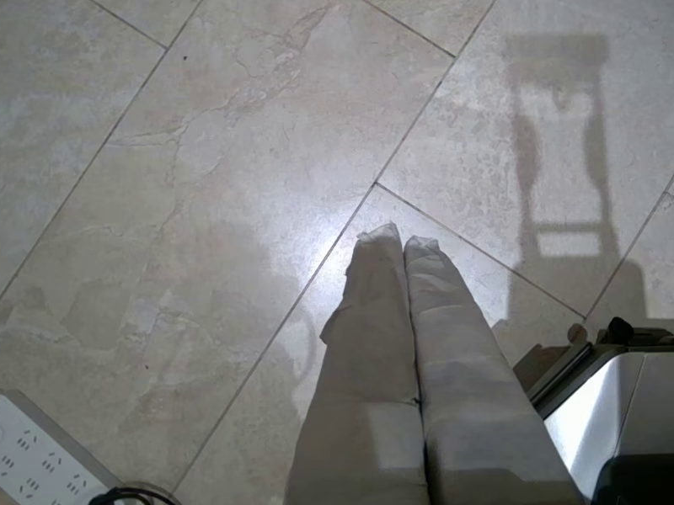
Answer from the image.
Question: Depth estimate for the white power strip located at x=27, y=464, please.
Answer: 68.1 centimeters

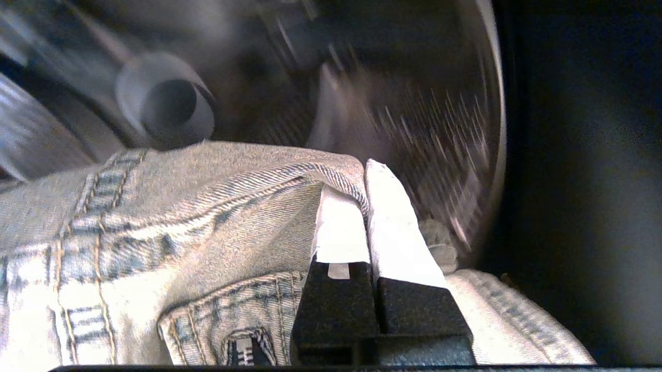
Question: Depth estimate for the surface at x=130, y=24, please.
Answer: 41.5 centimeters

